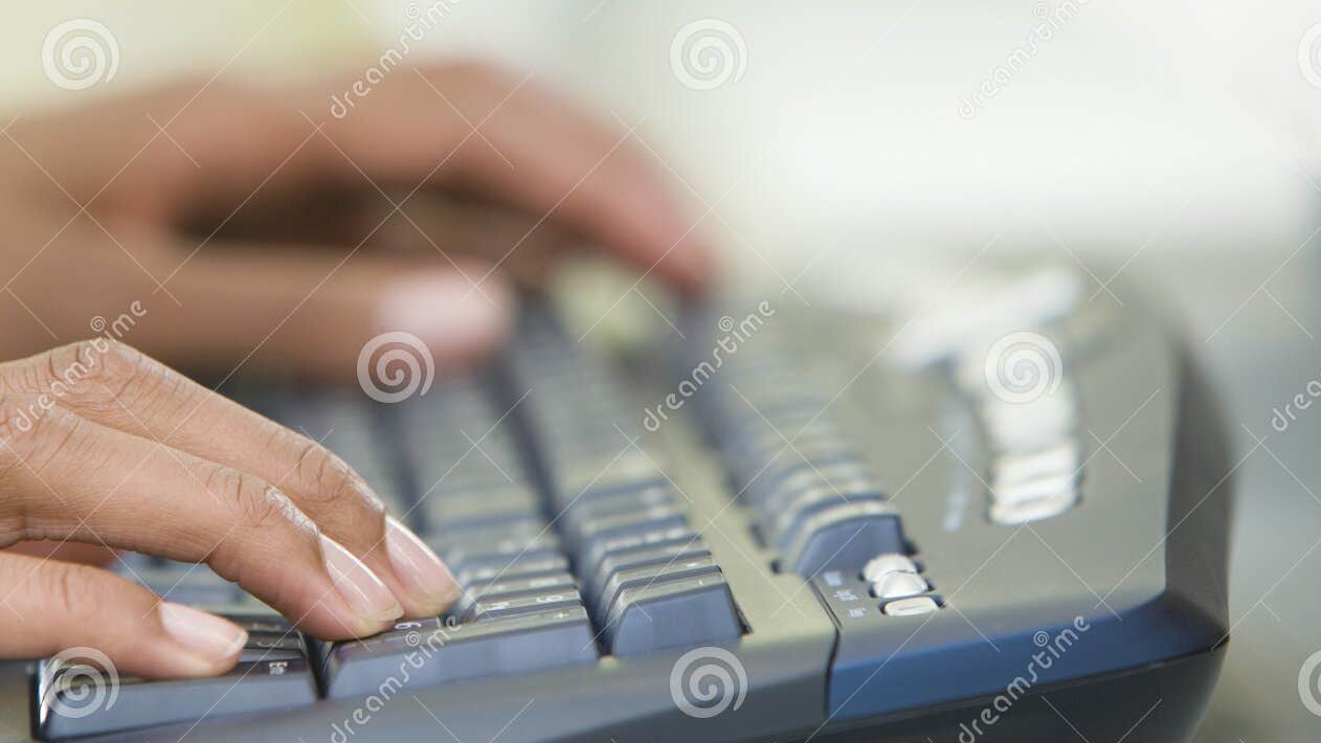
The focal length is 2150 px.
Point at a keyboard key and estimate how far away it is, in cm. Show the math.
Position in the image: (461, 651)
Edge pixels: (323, 671), (591, 634)
Span in the image = sqrt((591 - 323)^2 + (671 - 634)^2) = 271 px
True span: about 3.6 cm
Distance = focal length * true span / span in the image = 2150 * 3.6 / 271 = 28.6 cm
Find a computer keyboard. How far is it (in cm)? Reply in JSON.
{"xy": [737, 548], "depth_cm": 31.3}
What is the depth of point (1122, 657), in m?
0.282
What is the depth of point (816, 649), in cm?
28.3
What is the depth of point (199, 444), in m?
0.310
